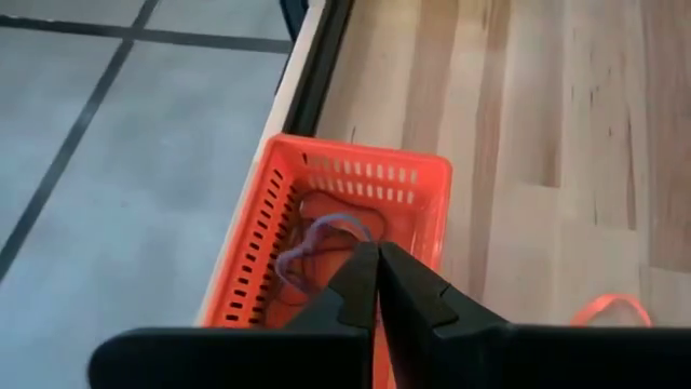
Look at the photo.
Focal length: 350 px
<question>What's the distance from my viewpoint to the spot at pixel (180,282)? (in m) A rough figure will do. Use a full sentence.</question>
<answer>The spot at pixel (180,282) appears at a camera distance of 1.16 meters.</answer>
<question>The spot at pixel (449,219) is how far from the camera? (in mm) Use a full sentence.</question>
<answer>The range from the camera to the spot at pixel (449,219) is 240 millimeters.</answer>
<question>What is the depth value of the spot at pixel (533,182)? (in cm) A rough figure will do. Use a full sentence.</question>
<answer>The range from the camera to the spot at pixel (533,182) is 24 centimeters.</answer>
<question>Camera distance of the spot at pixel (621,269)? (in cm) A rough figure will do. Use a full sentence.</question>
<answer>The camera is separated from the spot at pixel (621,269) by 21 centimeters.</answer>
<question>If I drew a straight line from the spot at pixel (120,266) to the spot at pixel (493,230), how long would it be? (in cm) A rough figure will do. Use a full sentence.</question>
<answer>A straight line from the spot at pixel (120,266) to the spot at pixel (493,230) would be 133 centimeters long.</answer>
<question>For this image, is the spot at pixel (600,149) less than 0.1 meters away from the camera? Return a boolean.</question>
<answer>False</answer>
